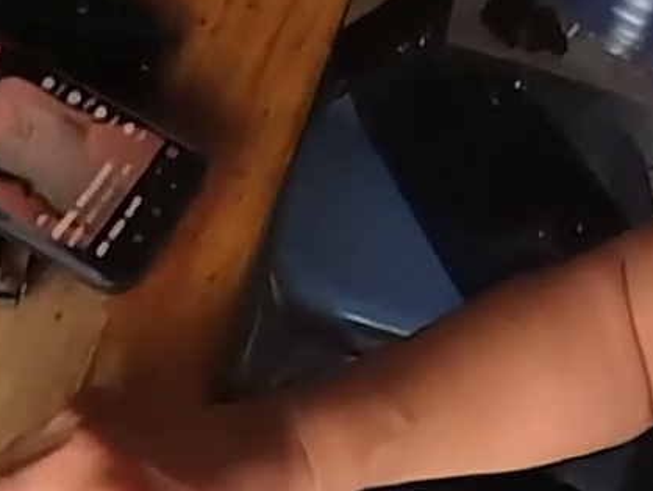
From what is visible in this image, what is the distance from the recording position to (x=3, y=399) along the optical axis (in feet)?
1.163

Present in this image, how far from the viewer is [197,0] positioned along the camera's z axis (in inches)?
20.65

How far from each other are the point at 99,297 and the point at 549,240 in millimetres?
344

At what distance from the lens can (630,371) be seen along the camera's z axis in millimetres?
394

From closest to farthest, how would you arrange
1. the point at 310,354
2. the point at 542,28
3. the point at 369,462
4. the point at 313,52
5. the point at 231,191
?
the point at 369,462
the point at 231,191
the point at 313,52
the point at 310,354
the point at 542,28

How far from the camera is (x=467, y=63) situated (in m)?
0.760

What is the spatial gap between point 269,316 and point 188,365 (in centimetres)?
32.1

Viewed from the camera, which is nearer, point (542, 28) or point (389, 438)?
point (389, 438)

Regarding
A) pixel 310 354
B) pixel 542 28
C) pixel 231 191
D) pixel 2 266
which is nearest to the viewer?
pixel 2 266

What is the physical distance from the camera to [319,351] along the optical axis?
698mm

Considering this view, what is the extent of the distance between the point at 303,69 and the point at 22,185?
178mm

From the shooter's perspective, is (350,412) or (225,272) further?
(225,272)

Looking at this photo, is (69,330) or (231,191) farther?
(231,191)

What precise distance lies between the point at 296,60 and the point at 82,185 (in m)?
0.158

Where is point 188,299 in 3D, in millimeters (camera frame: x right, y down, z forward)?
(-56, 22, 389)

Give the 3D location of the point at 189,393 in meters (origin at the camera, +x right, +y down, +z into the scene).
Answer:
(-0.051, 0.054, 0.356)

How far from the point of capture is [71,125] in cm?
40.3

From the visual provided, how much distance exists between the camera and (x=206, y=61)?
48.1 centimetres

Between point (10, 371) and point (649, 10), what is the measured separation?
771mm

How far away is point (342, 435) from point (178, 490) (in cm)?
7.4

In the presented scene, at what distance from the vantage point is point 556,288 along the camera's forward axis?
404 mm

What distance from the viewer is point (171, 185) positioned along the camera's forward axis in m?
0.400

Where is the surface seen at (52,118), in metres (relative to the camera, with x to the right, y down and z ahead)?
(-0.118, -0.055, 0.402)
